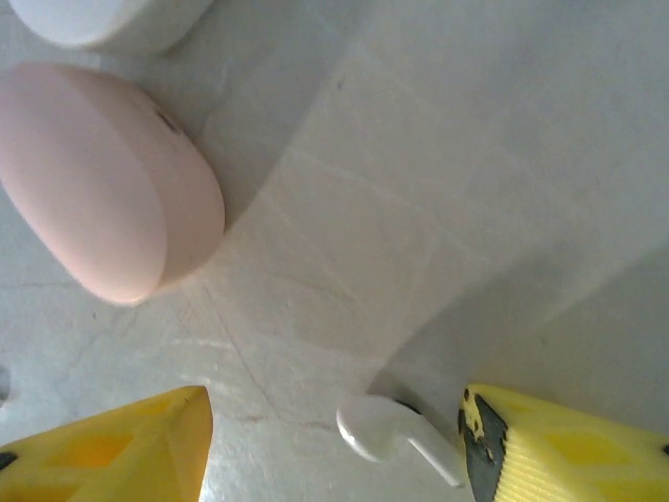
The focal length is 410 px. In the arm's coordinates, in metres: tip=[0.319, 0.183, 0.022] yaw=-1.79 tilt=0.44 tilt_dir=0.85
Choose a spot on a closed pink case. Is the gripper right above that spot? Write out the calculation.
Closed pink case: at (99, 199)
Spot straight below the gripper: (353, 382)
Error right in the image ≈ -0.047 m
Error up in the image ≈ 0.048 m
Image right, in the arm's axes = (cos(yaw), sin(yaw)) = (cos(-1.79), sin(-1.79)) = (-0.217, -0.976)
Image up, in the arm's axes = (-sin(yaw), cos(yaw)) = (0.976, -0.217)
Move = error right × image right + error up × image up = -0.047 × (-0.217, -0.976) + 0.048 × (0.976, -0.217) = (0.057, 0.035) m
Goal = tip + move = (0.319, 0.183) + (0.057, 0.035) = (0.376, 0.218) m
Distance to move = √(0.057² + 0.035²) = 0.067 m
Lined up (within 0.02 m)? 0.067 ≥ 0.02, so no
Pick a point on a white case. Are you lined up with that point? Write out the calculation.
White case: at (105, 19)
Spot straight below the gripper: (353, 382)
Error right in the image ≈ -0.040 m
Error up in the image ≈ 0.081 m
Image right, in the arm's axes = (cos(yaw), sin(yaw)) = (cos(-1.79), sin(-1.79)) = (-0.217, -0.976)
Image up, in the arm's axes = (-sin(yaw), cos(yaw)) = (0.976, -0.217)
Move = error right × image right + error up × image up = -0.040 × (-0.217, -0.976) + 0.081 × (0.976, -0.217) = (0.088, 0.021) m
Goal = tip + move = (0.319, 0.183) + (0.088, 0.021) = (0.407, 0.204) m
Distance to move = √(0.088² + 0.021²) = 0.090 m
Lined up (within 0.02 m)? 0.090 ≥ 0.02, so no
